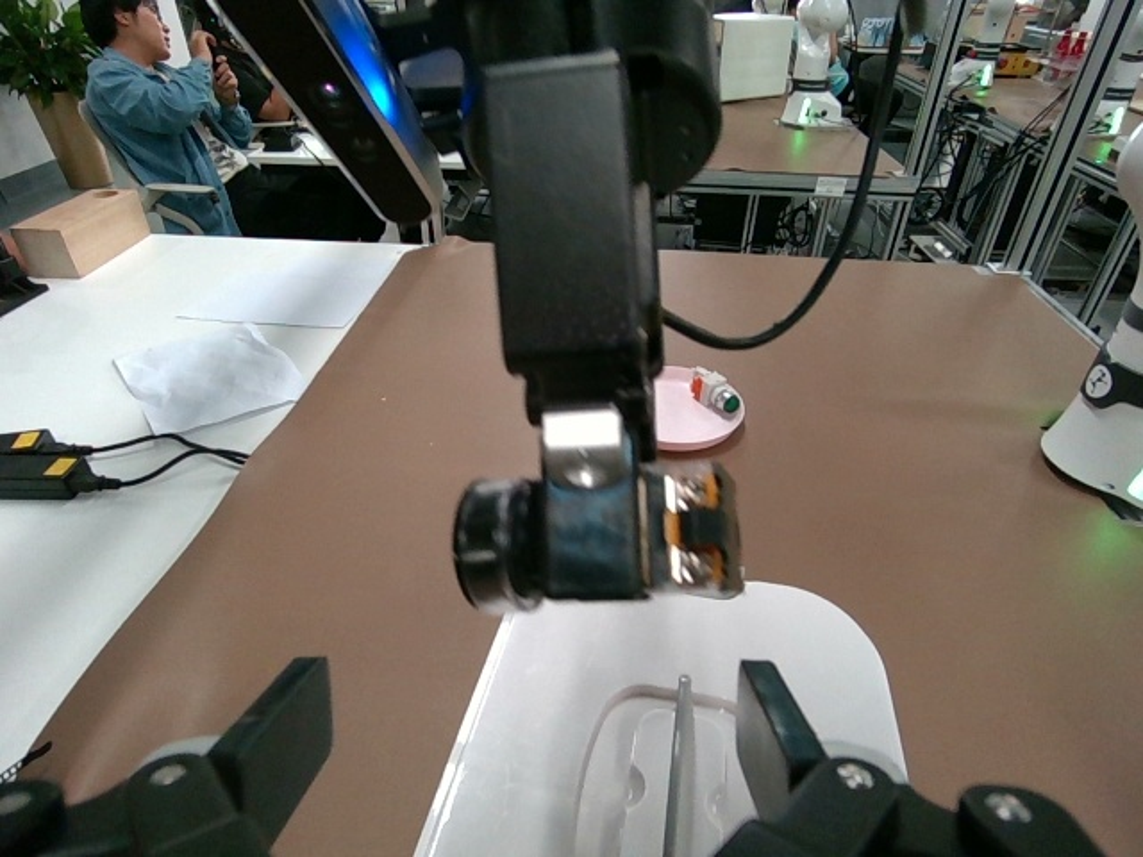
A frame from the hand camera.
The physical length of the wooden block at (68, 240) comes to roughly 0.242 m.
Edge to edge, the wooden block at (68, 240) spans 0.135 m.
